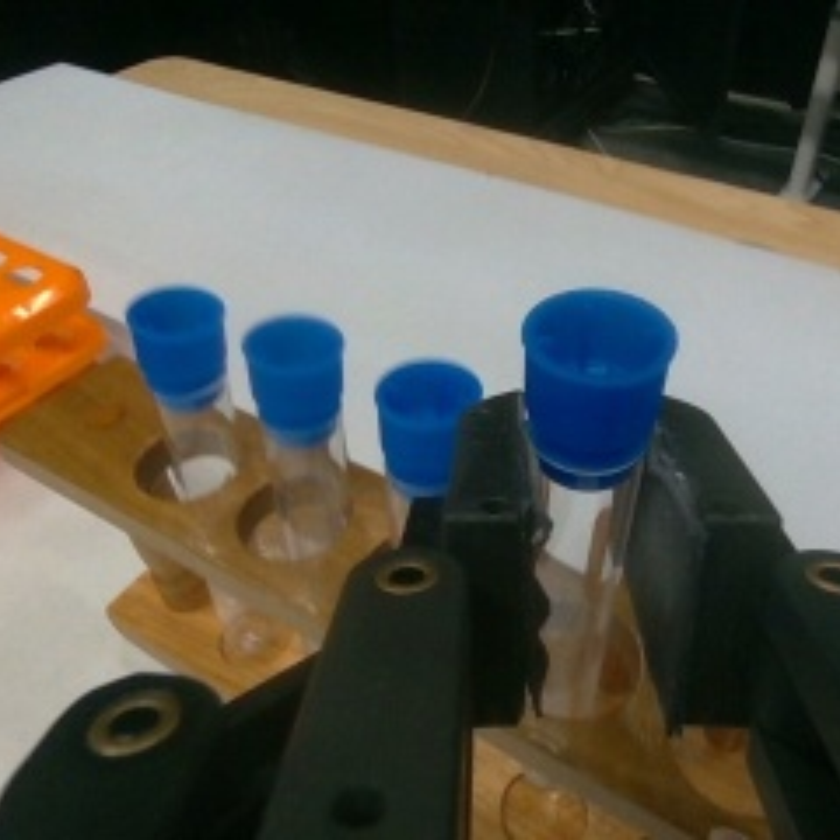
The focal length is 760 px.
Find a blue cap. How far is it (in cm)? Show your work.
Pixel: (600, 334)
Edge pixels: (598, 292), (598, 484)
Size in the image = 484 - 292 = 192 px
Real size ≈ 2.0 cm
Distance = focal length · real size / size in the image = 760 · 2.0 / 192 = 7.9 cm
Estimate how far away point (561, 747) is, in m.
0.098
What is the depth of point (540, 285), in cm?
35.6
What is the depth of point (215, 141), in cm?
48.0
